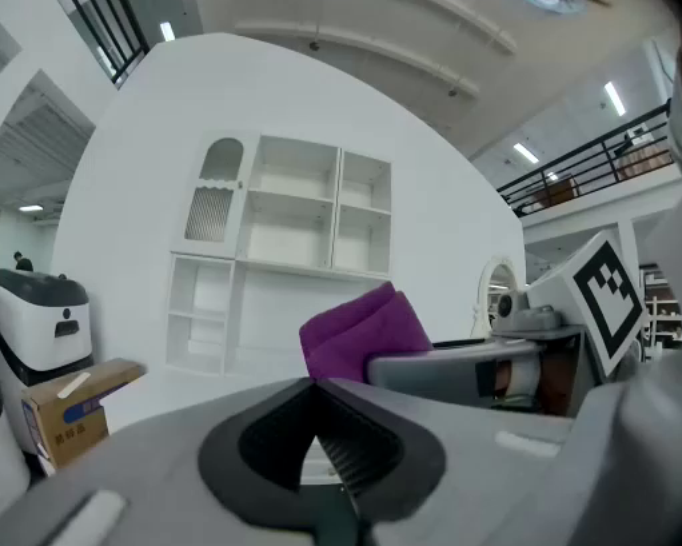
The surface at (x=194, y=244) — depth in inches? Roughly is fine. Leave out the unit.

27

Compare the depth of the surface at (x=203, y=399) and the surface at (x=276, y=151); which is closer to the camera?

surface at (x=203, y=399)

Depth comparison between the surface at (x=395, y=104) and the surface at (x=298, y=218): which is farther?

surface at (x=395, y=104)

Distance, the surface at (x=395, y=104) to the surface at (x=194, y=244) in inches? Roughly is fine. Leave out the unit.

73

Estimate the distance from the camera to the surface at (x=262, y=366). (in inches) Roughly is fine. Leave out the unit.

35

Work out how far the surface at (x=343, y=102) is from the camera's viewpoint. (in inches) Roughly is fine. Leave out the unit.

50

